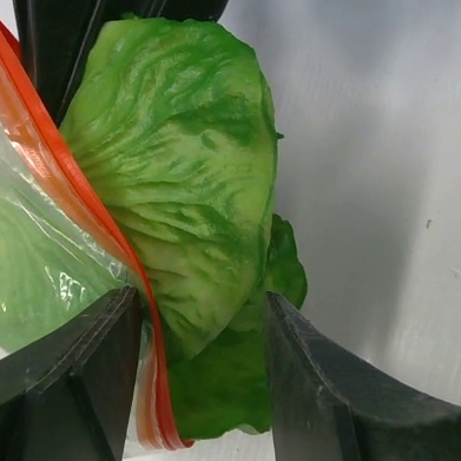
What's the physical length of the green lettuce leaf @ column 168, row 125?
Answer: 0.089 m
Estimate depth: the green lettuce leaf @ column 168, row 125.
Answer: 0.145 m
I'm about to grab the green lettuce leaf @ column 168, row 125. How wide is it?
Answer: 0.052 m
